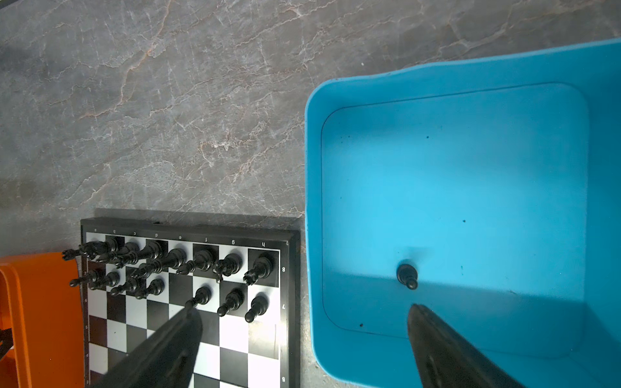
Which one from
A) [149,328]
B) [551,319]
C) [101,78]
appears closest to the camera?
[551,319]

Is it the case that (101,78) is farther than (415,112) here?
Yes

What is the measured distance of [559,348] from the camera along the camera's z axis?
6.05 inches

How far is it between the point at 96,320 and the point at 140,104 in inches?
9.86

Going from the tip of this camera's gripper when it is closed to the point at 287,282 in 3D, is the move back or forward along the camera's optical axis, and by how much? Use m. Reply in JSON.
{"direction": "forward", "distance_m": 0.101}

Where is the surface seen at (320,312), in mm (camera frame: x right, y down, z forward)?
(13, 90, 176)

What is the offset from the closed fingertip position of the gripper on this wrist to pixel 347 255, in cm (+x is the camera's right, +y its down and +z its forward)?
(3.9, 0.1, 9.8)

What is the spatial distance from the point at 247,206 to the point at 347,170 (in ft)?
0.345

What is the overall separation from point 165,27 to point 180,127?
0.109 meters

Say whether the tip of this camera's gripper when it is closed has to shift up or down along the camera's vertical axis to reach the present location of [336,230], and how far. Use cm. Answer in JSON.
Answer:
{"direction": "up", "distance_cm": 2.0}

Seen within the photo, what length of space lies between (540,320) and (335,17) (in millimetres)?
275

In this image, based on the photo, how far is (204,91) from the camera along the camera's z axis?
0.233 meters

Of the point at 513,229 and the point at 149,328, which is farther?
the point at 149,328

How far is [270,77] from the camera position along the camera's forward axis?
0.697 feet

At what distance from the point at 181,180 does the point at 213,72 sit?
0.379ft

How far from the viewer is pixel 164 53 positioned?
0.247 metres

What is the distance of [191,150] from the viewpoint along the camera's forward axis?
0.239m

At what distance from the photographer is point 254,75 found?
0.217 meters

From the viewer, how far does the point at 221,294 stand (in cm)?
21.4

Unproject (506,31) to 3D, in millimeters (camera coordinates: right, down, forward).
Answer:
(150, -112, 161)

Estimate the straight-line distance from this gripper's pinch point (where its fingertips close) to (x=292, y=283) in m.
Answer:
0.106

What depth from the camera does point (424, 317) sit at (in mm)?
83

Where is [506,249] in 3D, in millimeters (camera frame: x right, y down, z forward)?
(150, 39, 161)

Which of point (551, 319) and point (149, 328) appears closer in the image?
point (551, 319)

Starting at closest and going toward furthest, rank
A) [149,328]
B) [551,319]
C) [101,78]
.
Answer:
[551,319] < [149,328] < [101,78]

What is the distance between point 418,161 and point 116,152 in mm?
340

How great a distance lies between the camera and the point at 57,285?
0.274m
